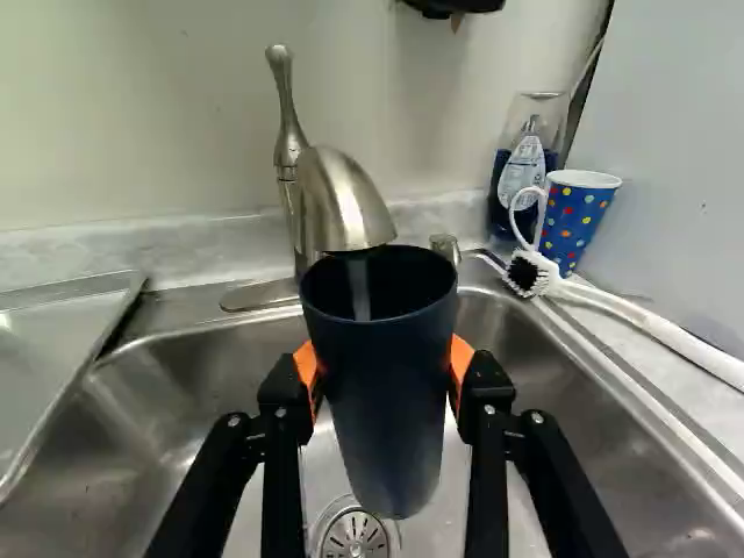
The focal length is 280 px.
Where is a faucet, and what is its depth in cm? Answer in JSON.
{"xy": [337, 212], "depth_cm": 15.3}
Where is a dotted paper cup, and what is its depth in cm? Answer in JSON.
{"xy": [582, 194], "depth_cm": 34.8}
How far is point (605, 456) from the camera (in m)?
0.279
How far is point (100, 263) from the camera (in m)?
0.399
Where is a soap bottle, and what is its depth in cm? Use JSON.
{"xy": [530, 140], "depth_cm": 39.8}
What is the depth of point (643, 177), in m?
0.340
